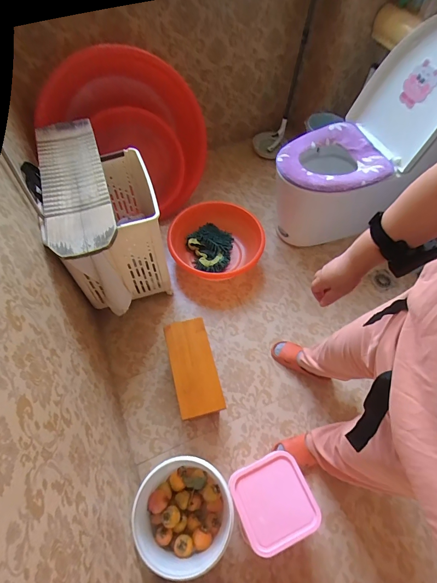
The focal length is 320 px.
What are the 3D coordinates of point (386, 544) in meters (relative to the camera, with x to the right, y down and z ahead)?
(0.535, 0.803, 1.010)

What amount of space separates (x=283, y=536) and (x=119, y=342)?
87.4 cm

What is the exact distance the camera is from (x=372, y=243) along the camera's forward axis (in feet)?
1.54

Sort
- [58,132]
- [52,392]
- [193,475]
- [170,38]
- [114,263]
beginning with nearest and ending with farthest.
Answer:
1. [52,392]
2. [193,475]
3. [114,263]
4. [58,132]
5. [170,38]

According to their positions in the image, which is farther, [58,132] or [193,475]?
[58,132]

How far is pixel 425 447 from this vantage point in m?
0.32

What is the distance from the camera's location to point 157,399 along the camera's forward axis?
1183mm

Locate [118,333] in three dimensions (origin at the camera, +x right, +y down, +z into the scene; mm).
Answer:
(-428, 181, 1352)

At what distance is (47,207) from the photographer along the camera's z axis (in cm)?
100.8

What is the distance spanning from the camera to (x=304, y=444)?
109.0cm

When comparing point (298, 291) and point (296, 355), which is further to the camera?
point (298, 291)

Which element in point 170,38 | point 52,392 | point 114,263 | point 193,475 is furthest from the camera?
point 170,38

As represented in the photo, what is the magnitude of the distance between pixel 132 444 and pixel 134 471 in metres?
0.10

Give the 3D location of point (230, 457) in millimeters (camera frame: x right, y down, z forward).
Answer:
(41, 580, 1112)

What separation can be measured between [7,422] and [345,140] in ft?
4.76

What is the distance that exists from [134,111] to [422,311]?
1.55 m

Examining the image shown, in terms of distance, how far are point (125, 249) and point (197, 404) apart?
57.2 cm

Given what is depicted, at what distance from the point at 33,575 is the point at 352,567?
0.98 m

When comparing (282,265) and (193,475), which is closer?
(193,475)

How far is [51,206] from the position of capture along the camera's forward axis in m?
1.01

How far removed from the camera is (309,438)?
42.34 inches

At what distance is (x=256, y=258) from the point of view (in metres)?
1.30

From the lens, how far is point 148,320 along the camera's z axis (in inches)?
54.58
